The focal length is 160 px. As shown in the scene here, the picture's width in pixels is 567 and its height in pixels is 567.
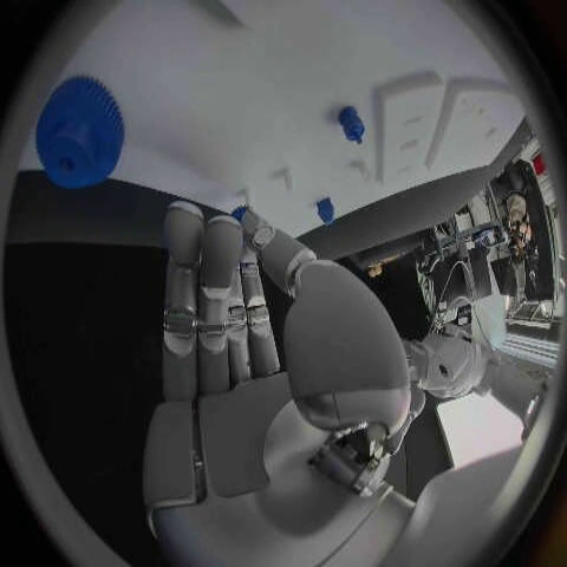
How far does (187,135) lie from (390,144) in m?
0.152

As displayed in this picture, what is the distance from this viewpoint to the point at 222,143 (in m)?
0.086

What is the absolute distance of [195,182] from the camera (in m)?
0.109

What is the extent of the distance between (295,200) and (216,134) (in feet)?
0.363

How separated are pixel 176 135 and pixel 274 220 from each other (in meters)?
0.151

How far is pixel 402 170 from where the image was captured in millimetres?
127

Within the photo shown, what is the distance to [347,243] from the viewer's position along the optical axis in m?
0.430

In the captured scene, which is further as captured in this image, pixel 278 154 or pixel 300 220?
pixel 300 220

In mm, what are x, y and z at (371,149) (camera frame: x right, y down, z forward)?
(82, -95, 108)

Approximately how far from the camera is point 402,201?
0.223 m

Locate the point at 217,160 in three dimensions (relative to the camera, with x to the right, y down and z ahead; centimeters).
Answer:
(-4.4, -7.1, 9.7)

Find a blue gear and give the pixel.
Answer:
(79, 132)

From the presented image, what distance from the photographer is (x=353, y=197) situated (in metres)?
0.187

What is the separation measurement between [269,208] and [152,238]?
156mm

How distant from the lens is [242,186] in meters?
0.131

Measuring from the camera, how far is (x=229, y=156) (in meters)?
0.098

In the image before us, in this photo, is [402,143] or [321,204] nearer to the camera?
[402,143]

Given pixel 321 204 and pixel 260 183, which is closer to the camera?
pixel 260 183
